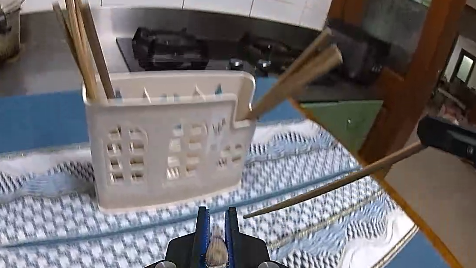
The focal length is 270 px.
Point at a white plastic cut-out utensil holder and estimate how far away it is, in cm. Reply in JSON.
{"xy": [175, 135], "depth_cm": 26.0}
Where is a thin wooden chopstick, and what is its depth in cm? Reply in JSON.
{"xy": [84, 14], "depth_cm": 14.8}
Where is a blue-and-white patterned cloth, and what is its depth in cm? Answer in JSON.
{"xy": [26, 228], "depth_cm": 23.7}
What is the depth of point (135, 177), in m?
0.275
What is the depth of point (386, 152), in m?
1.183
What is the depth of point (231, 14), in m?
1.066
